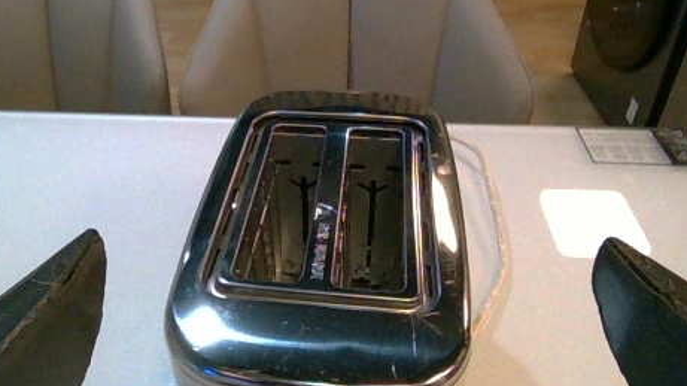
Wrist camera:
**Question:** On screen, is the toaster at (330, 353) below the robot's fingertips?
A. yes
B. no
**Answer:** A

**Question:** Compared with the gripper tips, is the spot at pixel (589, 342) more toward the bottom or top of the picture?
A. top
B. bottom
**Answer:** B

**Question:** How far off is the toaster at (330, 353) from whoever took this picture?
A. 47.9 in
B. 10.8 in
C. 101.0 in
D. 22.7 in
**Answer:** B

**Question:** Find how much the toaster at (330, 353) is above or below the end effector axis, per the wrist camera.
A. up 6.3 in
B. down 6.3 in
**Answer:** B

